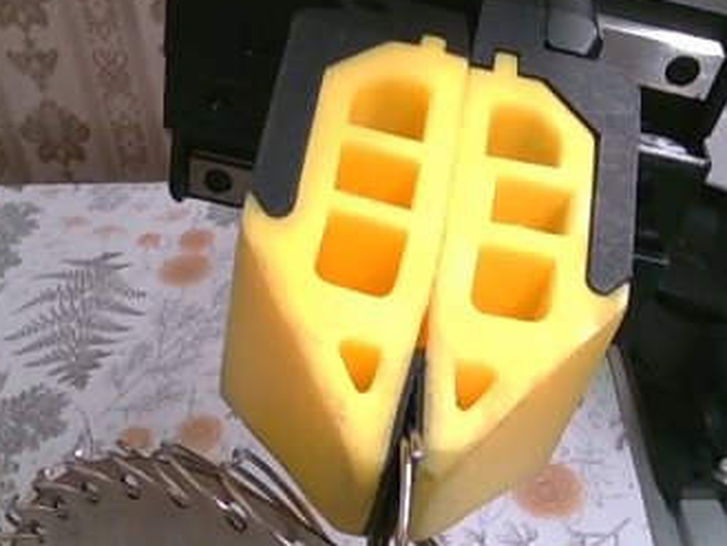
[request] Which of the spot at column 261, row 80 or the spot at column 270, row 379 is the shorter distance from the camera?
[reply] spot at column 270, row 379
[request] Next: the spot at column 493, row 40 or the spot at column 303, row 387, which is closer to the camera?
[reply] spot at column 303, row 387
[request] I want to know how far the spot at column 129, row 288 is from the camera. Measure in cm.
[reply] 65.6
